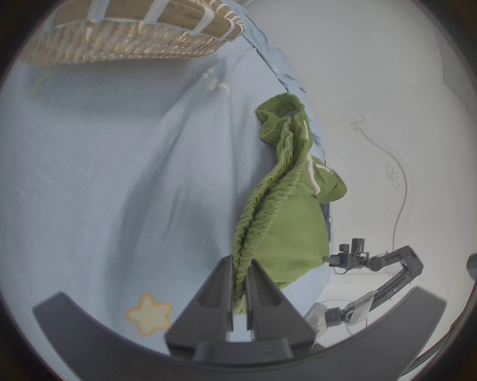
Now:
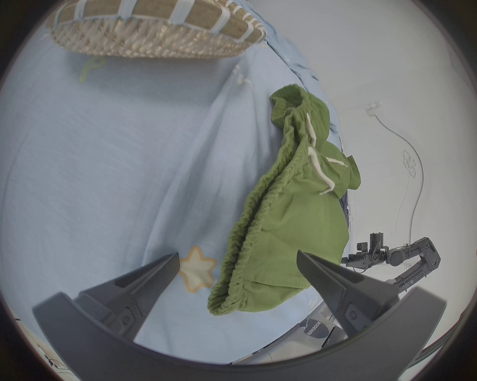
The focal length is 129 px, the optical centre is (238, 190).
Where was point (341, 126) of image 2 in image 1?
[325, 139]
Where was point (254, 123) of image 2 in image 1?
[222, 137]
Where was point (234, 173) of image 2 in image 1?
[188, 202]
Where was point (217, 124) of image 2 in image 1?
[169, 140]
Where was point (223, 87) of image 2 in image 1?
[186, 93]
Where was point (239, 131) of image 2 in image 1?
[201, 147]
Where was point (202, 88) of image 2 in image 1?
[158, 94]
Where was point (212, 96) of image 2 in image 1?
[170, 104]
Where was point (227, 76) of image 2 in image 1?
[196, 80]
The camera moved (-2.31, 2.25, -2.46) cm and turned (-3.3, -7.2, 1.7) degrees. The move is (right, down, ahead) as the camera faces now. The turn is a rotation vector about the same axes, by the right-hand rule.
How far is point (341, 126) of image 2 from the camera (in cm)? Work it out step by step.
Match in image 1: (325, 139)
Lens distortion: too large to triangulate
Depth ~ 99.8 cm
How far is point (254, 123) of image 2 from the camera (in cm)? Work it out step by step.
Match in image 1: (222, 137)
Lens distortion: too large to triangulate
Depth ~ 15.9 cm
